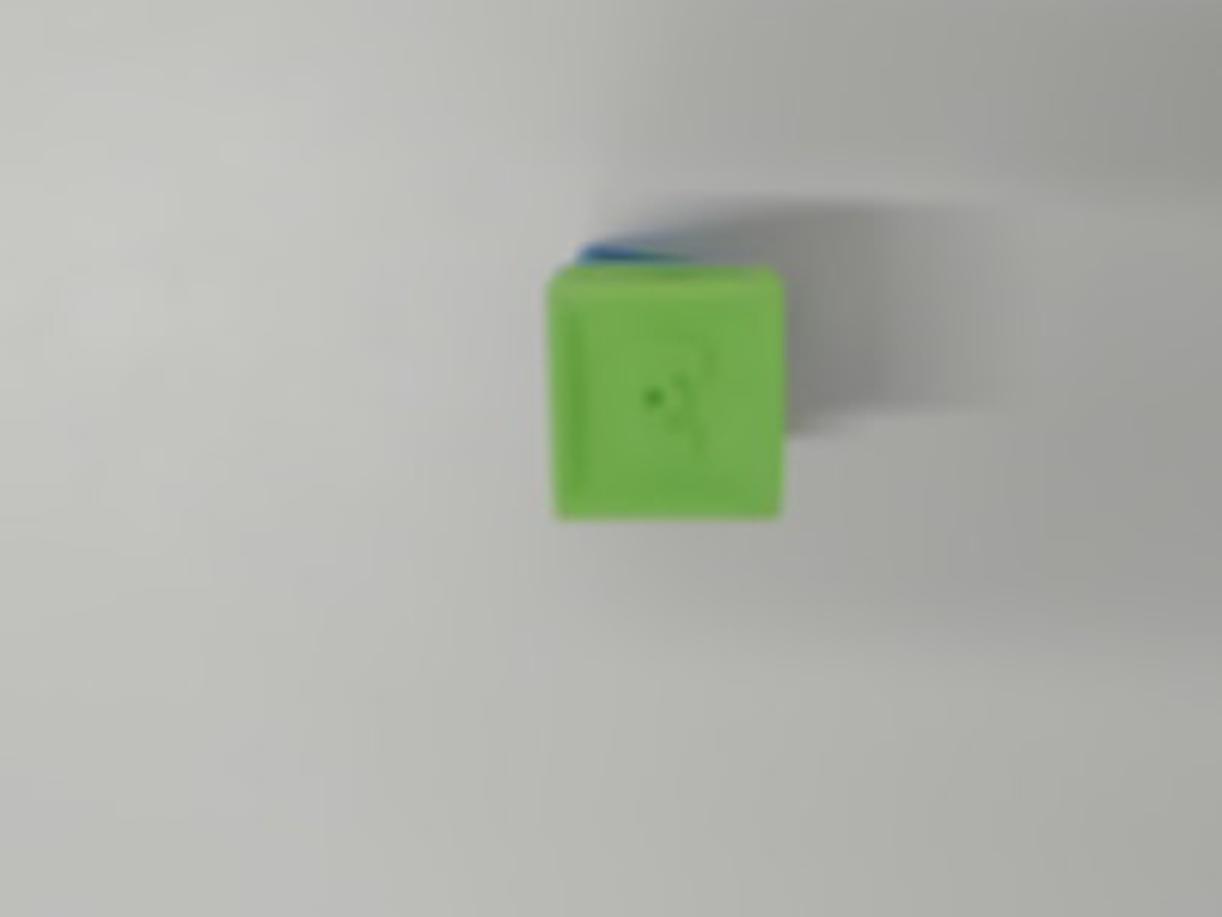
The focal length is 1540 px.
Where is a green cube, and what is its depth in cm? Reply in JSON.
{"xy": [664, 349], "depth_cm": 35.6}
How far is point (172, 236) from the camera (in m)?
0.452
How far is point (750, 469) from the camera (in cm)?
36.3
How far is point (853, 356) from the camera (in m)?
0.460
